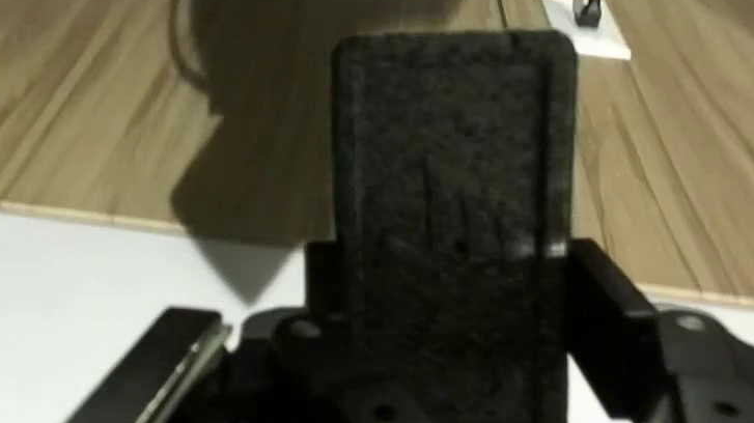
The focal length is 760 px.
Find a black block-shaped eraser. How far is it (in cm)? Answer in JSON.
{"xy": [455, 137], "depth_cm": 16.5}
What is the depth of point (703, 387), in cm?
10.2
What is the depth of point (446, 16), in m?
0.857
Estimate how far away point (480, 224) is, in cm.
16.5
